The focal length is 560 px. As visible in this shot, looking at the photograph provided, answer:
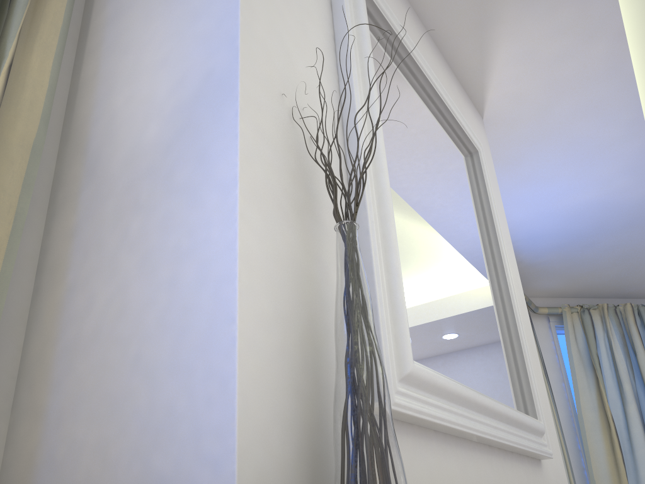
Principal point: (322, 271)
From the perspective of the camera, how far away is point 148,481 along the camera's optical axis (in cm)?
54

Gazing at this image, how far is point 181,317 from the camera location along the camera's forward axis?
590 mm

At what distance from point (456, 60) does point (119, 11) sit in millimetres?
1174

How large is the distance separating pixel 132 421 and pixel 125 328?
0.37 ft

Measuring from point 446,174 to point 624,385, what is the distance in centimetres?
271

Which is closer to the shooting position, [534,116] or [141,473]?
[141,473]

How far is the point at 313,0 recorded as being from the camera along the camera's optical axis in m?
0.96

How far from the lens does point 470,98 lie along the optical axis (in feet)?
6.41

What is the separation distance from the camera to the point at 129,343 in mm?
626

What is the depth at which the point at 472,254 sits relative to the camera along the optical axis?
133 cm

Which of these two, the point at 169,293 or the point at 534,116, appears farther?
the point at 534,116

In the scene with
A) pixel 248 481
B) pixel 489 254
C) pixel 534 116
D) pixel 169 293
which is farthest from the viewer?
pixel 534 116

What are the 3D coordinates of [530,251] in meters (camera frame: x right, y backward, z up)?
(1.14, -3.07, 0.11)

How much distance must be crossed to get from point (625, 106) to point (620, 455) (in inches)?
82.4

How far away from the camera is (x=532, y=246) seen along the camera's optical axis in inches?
119

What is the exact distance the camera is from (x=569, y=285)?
3547 mm

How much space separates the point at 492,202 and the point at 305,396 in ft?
3.73

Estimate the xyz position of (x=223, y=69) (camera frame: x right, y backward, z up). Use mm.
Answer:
(-125, -704, 256)

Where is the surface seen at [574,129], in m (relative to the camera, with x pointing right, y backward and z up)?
(0.97, -2.14, 0.55)

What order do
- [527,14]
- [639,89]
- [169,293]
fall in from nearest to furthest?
[169,293]
[527,14]
[639,89]

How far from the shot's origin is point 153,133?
0.75 metres

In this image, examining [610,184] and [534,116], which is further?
[610,184]

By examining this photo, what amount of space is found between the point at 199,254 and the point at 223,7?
0.37 meters
